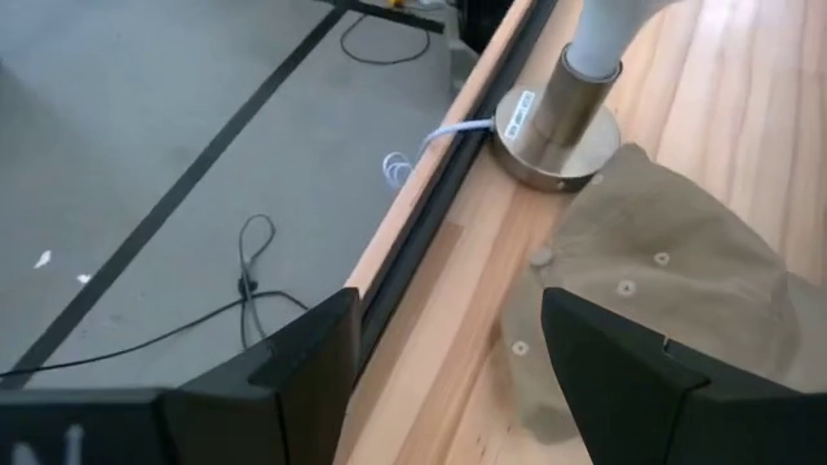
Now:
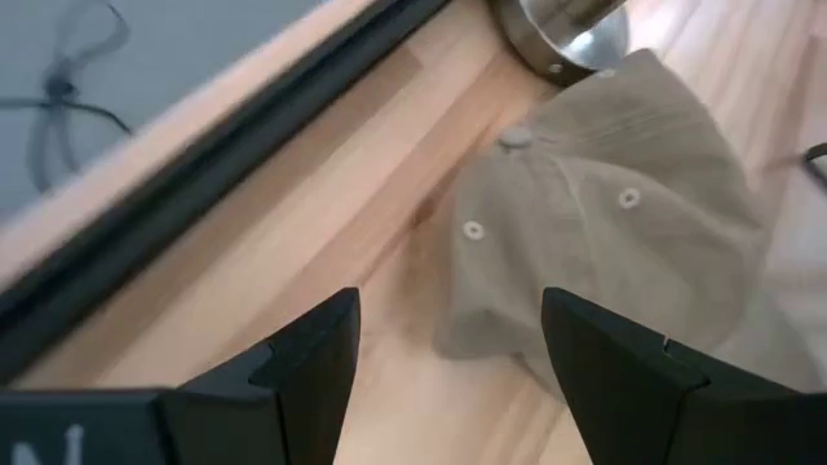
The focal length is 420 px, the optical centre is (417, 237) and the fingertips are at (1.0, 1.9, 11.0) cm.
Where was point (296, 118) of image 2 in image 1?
[394, 297]
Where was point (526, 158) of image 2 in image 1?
[552, 271]
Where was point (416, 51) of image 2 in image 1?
[455, 218]
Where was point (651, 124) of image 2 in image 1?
[646, 208]
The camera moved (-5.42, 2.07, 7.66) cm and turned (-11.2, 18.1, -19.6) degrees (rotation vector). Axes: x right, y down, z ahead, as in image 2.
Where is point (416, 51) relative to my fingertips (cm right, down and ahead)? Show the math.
In image 1: (455, 218)
Lens distortion: small
Without the rotation = (455, 218) rotated by (11.2, -18.1, 19.6) degrees = (341, 125)
Shift in x = 341 - 416 = -75 px
Pixels from centre = 341 - 417 = -76 px
Depth = (focal length × move right - pixels from centre × move ahead) / shift = (420 × (-5.42) - (-76) × 7.66) / (-75) = (-2276.4 - (-582.16)) / (-75) = -1694.24 / (-75) = 22.6 cm
Right of the camera = (x - centre x) × depth / focal length = (416 - 417) × 22.6 / 420 = -0.1 cm
Down from the camera = (y - centre y) × depth / focal length = (51 - 237) × 22.6 / 420 = -10.0 cm
Offset = (right, down, depth) - fingertips = (-0.1, -10.0, 22.6) - (1.0, 1.9, 11.0) = (-1.1, -11.9, 11.6) cm
Between the fingers? no
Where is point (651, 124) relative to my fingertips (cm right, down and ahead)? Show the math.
In image 1: (646, 208)
Lens distortion: small
Without the rotation = (646, 208) rotated by (11.2, -18.1, 19.6) degrees = (509, 183)
Shift in x = 509 - 651 = -142 px
Pixels from centre = 509 - 417 = 92 px
Depth = (focal length × move right - pixels from centre × move ahead) / shift = (420 × (-5.42) - 92 × 7.66) / (-142) = (-2276.4 - 704.72) / (-142) = -2981.12 / (-142) = 21.0 cm
Right of the camera ≈ 11.9 cm
Down from the camera ≈ -5.7 cm
Offset = (right, down, depth) - fingertips = (11.9, -5.7, 21.0) - (1.0, 1.9, 11.0) = (10.9, -7.6, 10.0) cm
Between the fingers? no
